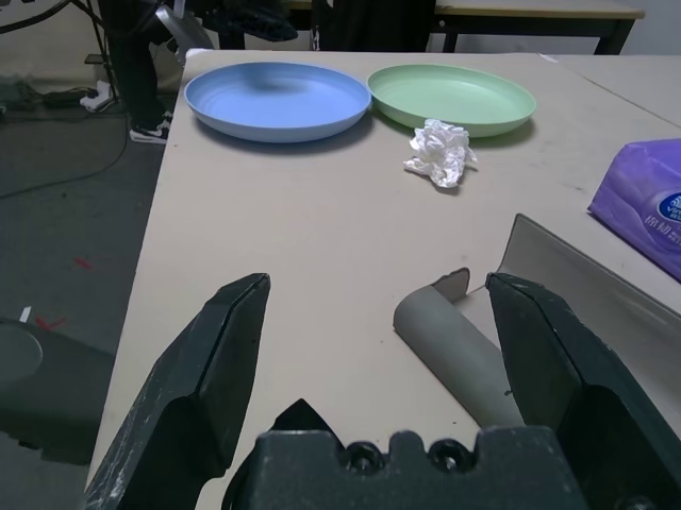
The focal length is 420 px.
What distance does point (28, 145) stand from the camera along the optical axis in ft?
6.249

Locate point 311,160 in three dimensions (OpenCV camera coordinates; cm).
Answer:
(-2.0, -8.2, 36.9)

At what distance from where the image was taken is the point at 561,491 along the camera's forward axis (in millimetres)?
53

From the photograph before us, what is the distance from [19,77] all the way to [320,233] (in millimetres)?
2599

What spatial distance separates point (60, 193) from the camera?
5.324 feet

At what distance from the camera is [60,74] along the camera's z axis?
2172 millimetres

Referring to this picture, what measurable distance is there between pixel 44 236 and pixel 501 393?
1639mm

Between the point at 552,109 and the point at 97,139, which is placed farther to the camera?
the point at 97,139

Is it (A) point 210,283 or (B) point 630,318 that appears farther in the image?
(A) point 210,283

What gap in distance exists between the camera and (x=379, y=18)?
904mm

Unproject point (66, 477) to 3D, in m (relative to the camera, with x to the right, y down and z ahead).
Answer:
(-0.549, 0.460, 0.851)

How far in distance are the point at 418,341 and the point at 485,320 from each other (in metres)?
0.047

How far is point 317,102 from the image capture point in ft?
1.527

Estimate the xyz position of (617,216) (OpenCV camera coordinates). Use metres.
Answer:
(0.208, -0.027, 0.305)

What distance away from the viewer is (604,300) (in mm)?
206

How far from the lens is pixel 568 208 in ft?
1.110

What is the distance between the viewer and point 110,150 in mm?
1918

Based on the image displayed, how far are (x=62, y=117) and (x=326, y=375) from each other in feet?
8.315

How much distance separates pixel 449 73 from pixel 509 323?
1.652 feet

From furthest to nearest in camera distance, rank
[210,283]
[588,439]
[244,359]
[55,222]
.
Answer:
[55,222] → [210,283] → [244,359] → [588,439]

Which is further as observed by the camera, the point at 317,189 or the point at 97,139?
the point at 97,139

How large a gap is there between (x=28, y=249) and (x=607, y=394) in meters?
1.670

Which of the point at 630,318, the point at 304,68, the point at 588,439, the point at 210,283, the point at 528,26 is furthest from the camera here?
the point at 528,26
